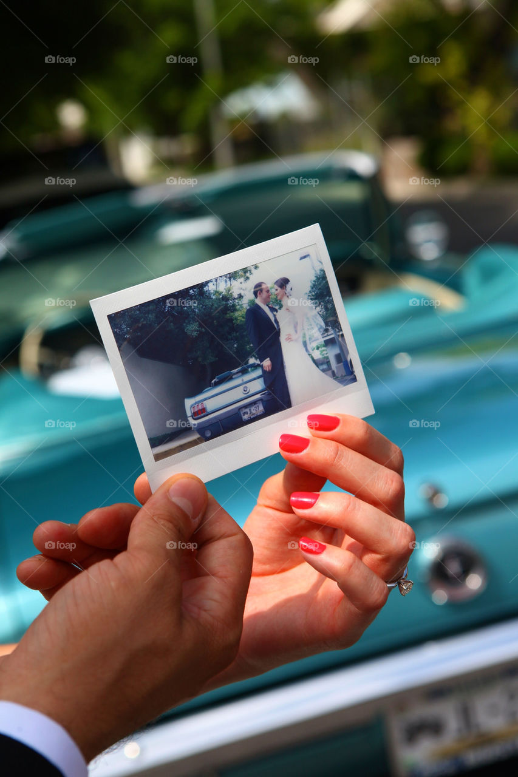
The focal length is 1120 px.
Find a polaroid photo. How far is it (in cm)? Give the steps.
Location: (232, 355)
Edge pixels: (127, 408), (340, 299)
Span in pixels = sqrt((340 - 127)^2 + (408 - 299)^2) = 239 px
True span: about 10.7 cm
Depth = focal length * true span / span in pixels = 1120 * 10.7 / 239 = 50.1 cm
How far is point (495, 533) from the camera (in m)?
0.647
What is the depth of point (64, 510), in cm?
62.0
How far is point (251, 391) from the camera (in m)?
0.505
